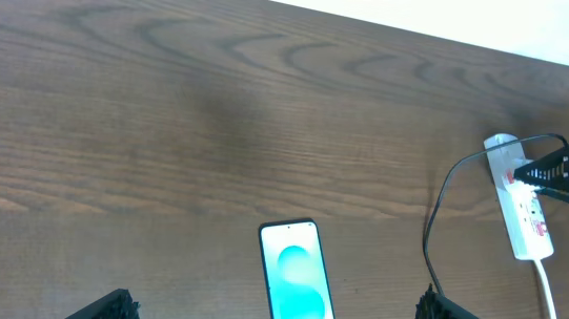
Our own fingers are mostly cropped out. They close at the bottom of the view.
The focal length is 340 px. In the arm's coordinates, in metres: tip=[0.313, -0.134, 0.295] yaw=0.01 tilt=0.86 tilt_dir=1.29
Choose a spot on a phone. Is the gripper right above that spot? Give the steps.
Phone: at (293, 266)
Where the gripper would land: (188, 313)
Offset right in the picture ≈ 0.117 m
Offset up in the picture ≈ 0.055 m
Picture right, in the arm's axes = (cos(yaw), sin(yaw)) = (cos(0.01), sin(0.01)) = (1.000, 0.010)
Picture up, in the arm's axes = (-sin(yaw), cos(yaw)) = (-0.010, 1.000)
Move = offset right * picture right + offset up * picture up = 0.117 * (1.000, 0.010) + 0.055 * (-0.010, 1.000) = (0.116, 0.056) m
New position = tip + move = (0.313, -0.134) + (0.116, 0.056) = (0.429, -0.078) m
Length of the move = sqrt(0.116^2 + 0.056^2) = 0.129 m
Lined up (within 0.02 m)? 0.129 >= 0.02, so no
